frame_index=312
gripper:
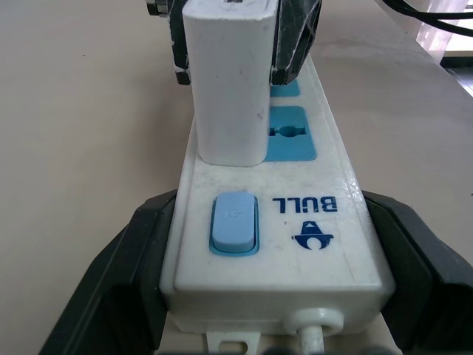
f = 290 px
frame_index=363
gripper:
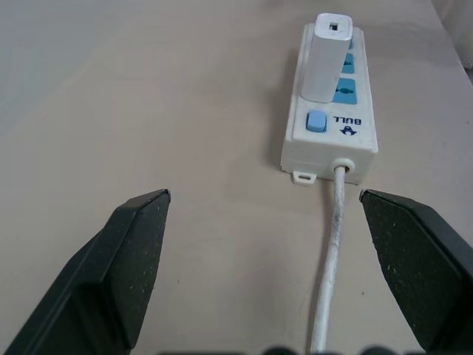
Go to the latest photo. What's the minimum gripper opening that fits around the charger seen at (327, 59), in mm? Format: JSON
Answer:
{"answer_mm": 20}
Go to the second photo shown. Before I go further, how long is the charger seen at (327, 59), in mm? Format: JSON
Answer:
{"answer_mm": 51}
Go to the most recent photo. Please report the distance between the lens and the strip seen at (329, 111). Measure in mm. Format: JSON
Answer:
{"answer_mm": 180}
